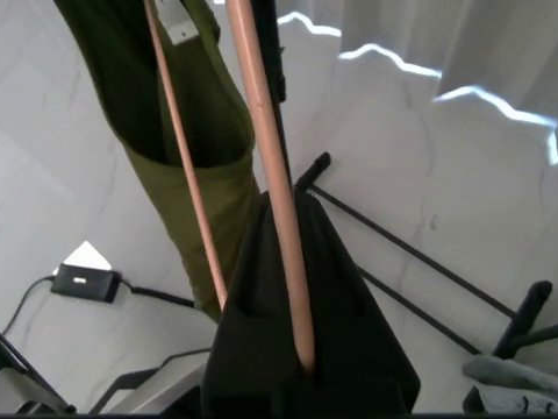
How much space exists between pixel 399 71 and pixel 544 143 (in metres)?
0.55

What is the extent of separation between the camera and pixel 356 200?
1233 mm

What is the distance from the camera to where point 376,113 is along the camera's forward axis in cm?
138.3

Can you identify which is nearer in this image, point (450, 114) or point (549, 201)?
point (549, 201)

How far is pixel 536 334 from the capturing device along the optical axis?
86.0 centimetres

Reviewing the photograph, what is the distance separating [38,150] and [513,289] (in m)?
1.73

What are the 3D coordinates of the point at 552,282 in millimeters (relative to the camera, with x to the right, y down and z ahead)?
(745, 198, 1064)

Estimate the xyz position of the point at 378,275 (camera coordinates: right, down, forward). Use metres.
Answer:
(0.288, 0.192, 1.118)

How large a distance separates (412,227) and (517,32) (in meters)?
0.65

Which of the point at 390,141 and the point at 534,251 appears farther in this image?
the point at 390,141

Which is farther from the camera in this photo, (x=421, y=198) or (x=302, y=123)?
(x=302, y=123)

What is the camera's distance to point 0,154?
57.88 inches

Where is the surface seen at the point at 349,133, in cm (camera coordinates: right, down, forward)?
(24.8, -27.1, 135.5)

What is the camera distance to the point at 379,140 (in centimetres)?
132.8

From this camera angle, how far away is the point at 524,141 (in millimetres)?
1269

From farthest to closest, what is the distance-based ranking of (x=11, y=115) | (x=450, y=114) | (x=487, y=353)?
(x=11, y=115), (x=450, y=114), (x=487, y=353)

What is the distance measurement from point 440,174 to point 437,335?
510mm

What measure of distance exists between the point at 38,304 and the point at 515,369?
1276 millimetres

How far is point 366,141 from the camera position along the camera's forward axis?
1.33 m

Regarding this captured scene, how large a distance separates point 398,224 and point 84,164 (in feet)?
3.84

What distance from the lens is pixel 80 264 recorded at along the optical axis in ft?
3.98

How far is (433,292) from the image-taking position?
1.08 meters

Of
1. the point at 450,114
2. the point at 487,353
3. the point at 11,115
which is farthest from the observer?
the point at 11,115
